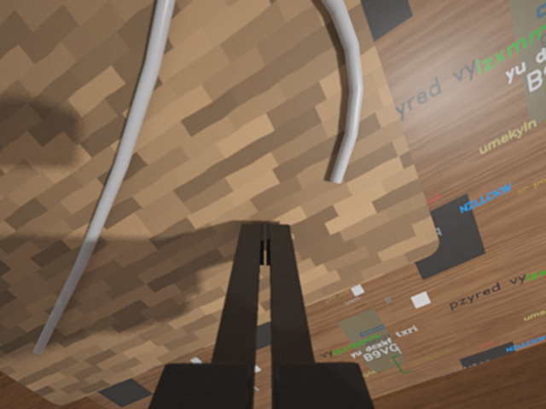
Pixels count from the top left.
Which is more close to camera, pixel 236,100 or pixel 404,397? Pixel 236,100
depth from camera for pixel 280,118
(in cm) 12.1 cm
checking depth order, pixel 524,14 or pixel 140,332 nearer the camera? Pixel 524,14
